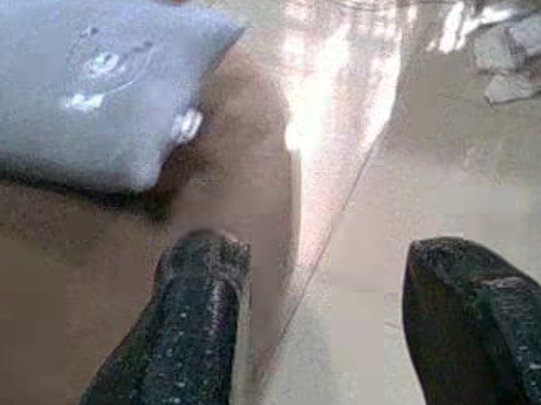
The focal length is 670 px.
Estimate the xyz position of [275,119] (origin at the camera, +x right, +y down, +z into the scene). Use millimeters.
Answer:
(6, -94, 763)

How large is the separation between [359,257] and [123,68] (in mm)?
595

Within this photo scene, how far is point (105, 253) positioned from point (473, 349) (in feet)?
1.77

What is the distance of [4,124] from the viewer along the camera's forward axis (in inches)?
22.43

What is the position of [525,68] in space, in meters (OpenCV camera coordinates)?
(0.512, -0.270, 1.348)

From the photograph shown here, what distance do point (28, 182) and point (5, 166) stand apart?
0.166ft

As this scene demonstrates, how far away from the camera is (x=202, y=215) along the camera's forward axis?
2.053 ft

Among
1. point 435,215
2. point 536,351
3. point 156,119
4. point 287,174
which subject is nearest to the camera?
point 536,351

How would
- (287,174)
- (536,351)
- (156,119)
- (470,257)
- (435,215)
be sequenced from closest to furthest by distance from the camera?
1. (536,351)
2. (470,257)
3. (156,119)
4. (287,174)
5. (435,215)

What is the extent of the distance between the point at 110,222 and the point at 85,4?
0.20 m

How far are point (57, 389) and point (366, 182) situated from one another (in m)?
0.76

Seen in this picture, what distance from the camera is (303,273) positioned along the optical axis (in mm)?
1039

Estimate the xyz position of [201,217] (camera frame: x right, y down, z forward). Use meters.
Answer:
(-0.064, 0.014, 0.624)

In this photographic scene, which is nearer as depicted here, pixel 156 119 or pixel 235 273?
pixel 235 273

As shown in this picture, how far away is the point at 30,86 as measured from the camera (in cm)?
56.4

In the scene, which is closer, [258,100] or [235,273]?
[235,273]

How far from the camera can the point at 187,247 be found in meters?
0.09

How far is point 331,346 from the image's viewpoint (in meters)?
0.95

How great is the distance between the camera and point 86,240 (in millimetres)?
592

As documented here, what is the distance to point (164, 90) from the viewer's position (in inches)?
22.42

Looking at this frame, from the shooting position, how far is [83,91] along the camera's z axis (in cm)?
55.3

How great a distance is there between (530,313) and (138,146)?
485 mm

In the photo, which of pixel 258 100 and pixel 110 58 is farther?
pixel 258 100
